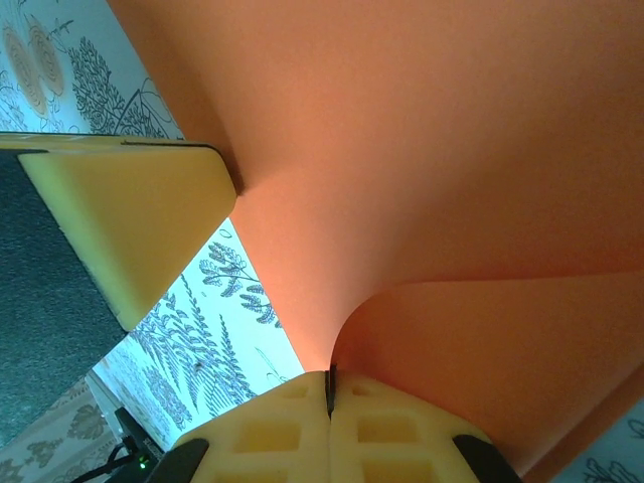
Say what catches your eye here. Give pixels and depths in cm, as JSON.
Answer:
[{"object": "paper", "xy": [433, 141], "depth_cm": 5.8}]

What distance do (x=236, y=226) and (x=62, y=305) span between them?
0.153ft

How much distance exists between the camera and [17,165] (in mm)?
61

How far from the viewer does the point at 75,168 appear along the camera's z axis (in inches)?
2.56

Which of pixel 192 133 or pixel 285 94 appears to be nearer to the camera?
pixel 285 94

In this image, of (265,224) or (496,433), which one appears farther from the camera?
(265,224)

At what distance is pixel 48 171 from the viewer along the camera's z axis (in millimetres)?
63

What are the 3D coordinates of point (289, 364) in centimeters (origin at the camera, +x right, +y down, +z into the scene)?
(-1.1, 3.8, 11.9)

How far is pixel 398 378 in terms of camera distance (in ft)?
0.265

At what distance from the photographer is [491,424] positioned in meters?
0.068

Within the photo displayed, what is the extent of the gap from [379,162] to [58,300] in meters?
0.061

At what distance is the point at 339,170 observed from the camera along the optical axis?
2.88 inches

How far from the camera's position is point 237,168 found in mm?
96

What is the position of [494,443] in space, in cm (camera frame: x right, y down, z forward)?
(3.0, 3.5, 6.8)

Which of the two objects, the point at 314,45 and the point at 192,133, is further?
the point at 192,133

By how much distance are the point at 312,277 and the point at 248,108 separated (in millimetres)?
40

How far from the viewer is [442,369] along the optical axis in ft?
0.238

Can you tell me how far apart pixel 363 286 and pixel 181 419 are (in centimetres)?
23.0
